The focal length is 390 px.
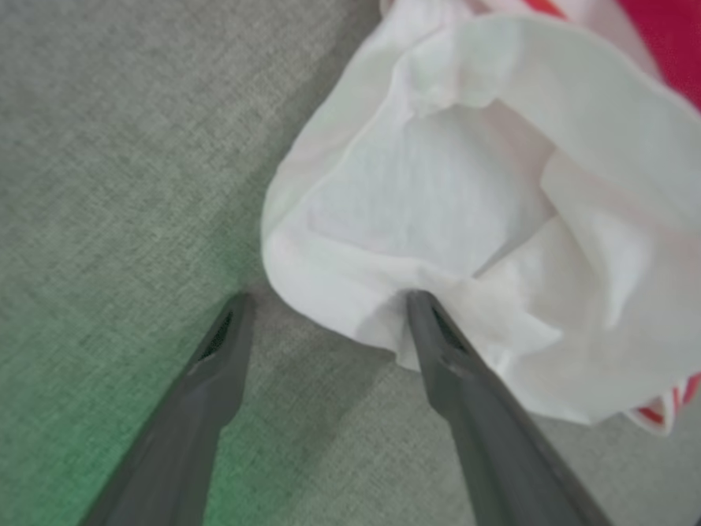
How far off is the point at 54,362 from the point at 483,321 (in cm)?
10.1

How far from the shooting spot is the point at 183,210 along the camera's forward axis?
81 millimetres

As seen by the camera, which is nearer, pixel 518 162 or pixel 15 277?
pixel 15 277

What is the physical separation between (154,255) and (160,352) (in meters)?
0.021

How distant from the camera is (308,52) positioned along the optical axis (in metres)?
0.087

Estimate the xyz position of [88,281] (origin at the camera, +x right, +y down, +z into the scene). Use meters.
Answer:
(-0.054, 0.004, 0.078)

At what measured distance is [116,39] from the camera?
0.249 feet

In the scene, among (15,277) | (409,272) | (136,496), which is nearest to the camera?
(136,496)

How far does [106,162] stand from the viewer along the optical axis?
77mm

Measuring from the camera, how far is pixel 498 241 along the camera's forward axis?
10.7 centimetres

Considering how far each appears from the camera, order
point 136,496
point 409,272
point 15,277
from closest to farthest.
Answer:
point 136,496 → point 15,277 → point 409,272

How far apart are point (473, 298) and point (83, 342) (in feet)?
0.304

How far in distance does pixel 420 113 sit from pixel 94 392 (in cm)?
9.9

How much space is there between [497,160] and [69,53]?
0.339 feet

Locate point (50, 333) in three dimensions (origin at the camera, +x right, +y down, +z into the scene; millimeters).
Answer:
(-62, 15, 77)

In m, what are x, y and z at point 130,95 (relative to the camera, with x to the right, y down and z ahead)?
(-0.046, -0.035, 0.077)

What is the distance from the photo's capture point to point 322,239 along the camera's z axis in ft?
0.308

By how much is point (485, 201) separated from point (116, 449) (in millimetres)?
107

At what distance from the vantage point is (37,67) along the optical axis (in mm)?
73

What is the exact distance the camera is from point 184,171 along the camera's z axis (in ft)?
0.264

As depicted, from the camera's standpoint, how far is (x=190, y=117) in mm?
80

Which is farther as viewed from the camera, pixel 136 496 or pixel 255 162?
pixel 255 162

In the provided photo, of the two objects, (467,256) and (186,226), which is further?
(467,256)
